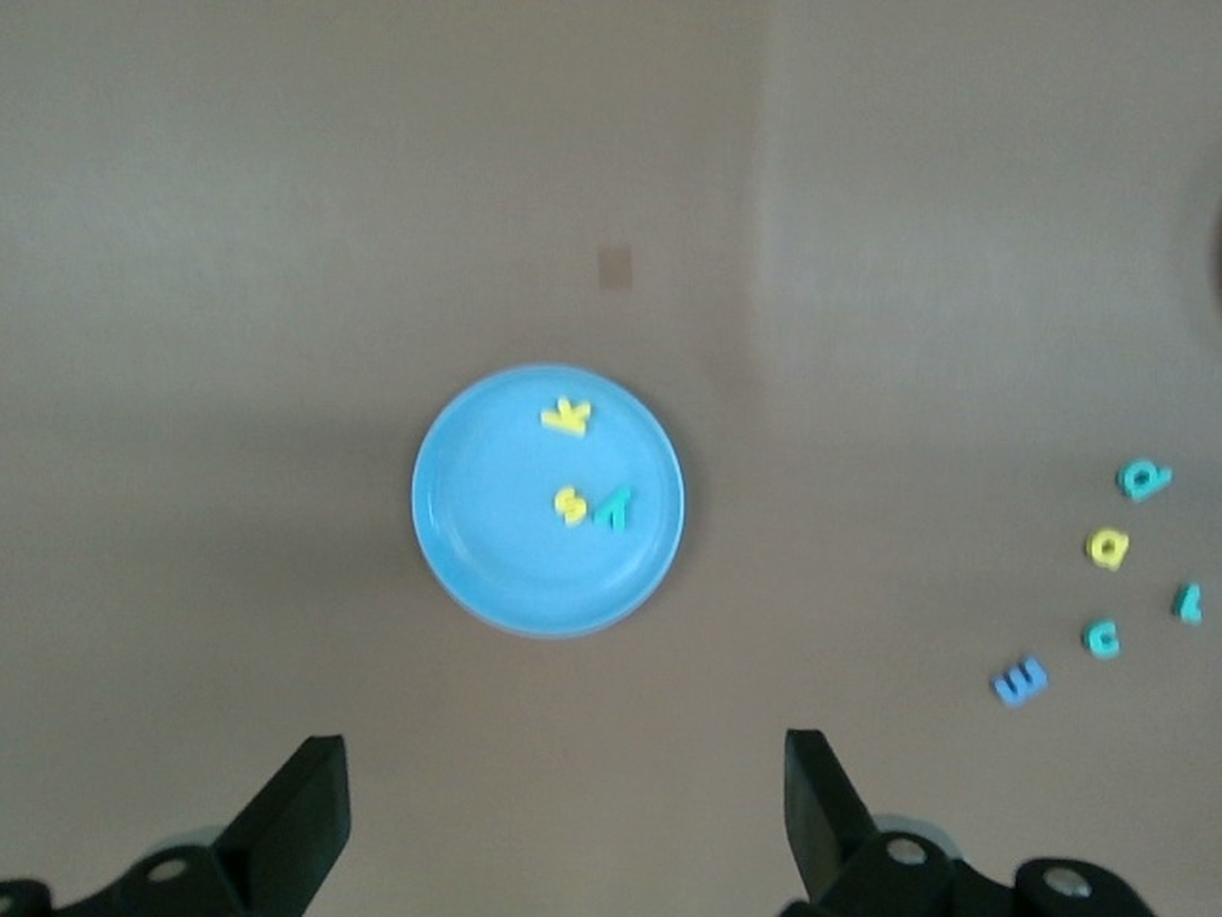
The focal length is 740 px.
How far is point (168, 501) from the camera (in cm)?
57.2
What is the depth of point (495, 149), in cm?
52.0
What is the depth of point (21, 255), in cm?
54.3
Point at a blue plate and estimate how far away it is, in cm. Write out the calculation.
Location: (541, 568)
Endpoints: (547, 365), (547, 635)
Size in the image = 635 - 365 = 270 px
True size ~ 20.1 cm
Depth = focal length * true size / size in the image = 740 * 20.1 / 270 = 55.1 cm
